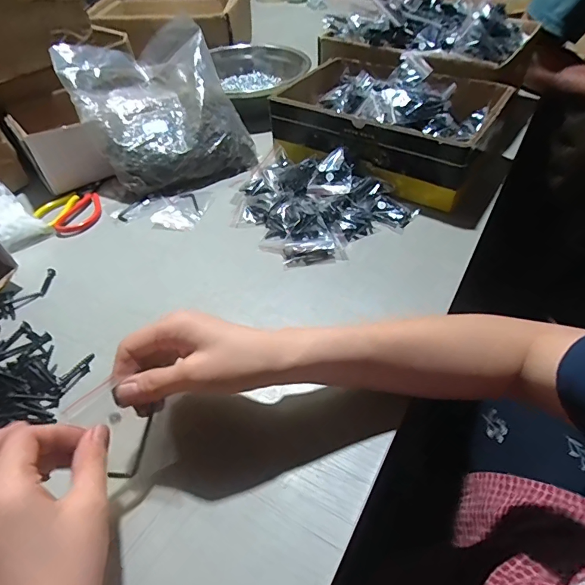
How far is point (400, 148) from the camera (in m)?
0.59
